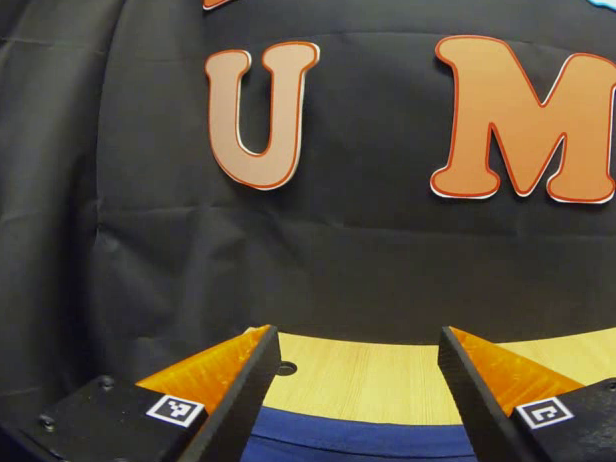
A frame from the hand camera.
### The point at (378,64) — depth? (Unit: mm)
Around 425 millimeters.

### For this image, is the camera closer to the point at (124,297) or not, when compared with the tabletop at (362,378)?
No.

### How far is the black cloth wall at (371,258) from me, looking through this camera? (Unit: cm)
Around 57.0 centimeters.

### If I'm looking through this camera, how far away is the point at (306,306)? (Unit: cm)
Around 68.0 centimeters.

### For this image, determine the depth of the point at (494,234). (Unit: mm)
Around 480 millimeters.

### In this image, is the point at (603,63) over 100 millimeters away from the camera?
Yes.

